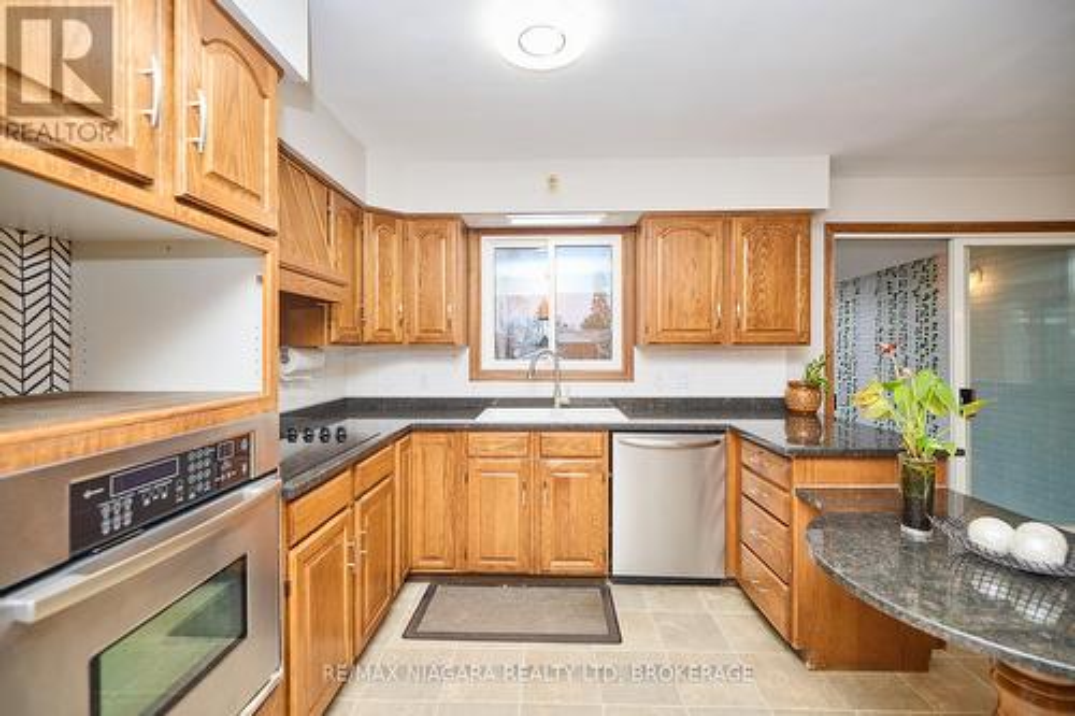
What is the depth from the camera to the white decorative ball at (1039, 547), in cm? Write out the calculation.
Edges: (1010, 546), (1069, 546)
Real size parallel to the image plane ≈ 12.3 cm
Size in the image = 1069 − 1010 = 59 px
Focal length ≈ 520 px
Depth = focal length × real size ÷ size in the image = 520 × 12.3 ÷ 59 = 108.4 cm
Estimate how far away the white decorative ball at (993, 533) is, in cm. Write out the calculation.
Edges: (966, 527), (1012, 540)
Real size parallel to the image plane ≈ 10.4 cm
Size in the image = √((1012 − 966)² + (540 − 527)²) = 48 px
Depth = focal length × real size ÷ size in the image = 520 × 10.4 ÷ 48 = 112.7 cm
